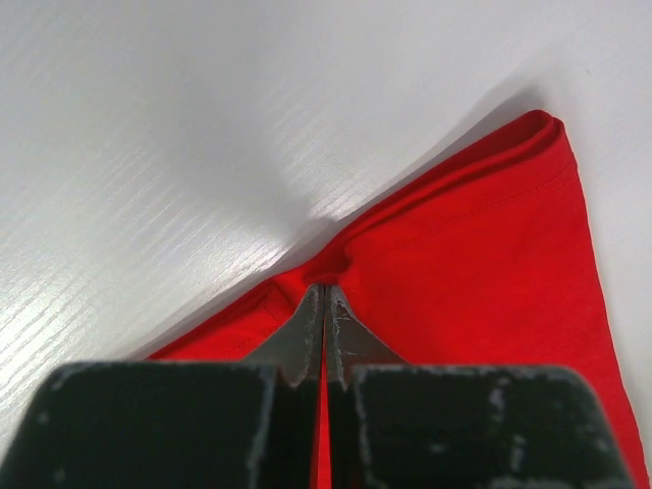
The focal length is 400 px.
Input: Q: distance between the red cloth at 479,265 and point 434,150?
Output: approx. 61 mm
Input: checking depth order, point 434,150 or point 632,428 nearer the camera?
Output: point 434,150
Input: Figure out whether point 171,293 or point 588,334 is nearer the camera.
Output: point 171,293
Input: Say the depth of point 63,33.
Output: approx. 119 mm
Input: Depth check: is the red cloth at 479,265 in front of point 148,71 from the camera's point of view? (yes/no)
Output: no
